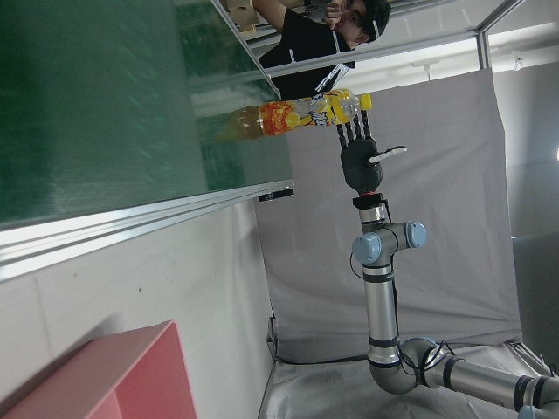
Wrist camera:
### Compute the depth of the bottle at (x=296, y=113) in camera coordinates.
Roughly 0.837 meters.

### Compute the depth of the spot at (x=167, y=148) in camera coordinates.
Roughly 0.310 meters.

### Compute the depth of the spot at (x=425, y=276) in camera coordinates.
Roughly 1.517 meters.

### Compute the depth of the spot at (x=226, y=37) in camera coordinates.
Roughly 0.591 meters.

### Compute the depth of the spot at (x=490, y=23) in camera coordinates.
Roughly 1.308 meters.

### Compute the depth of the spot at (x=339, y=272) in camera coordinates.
Roughly 1.556 meters.

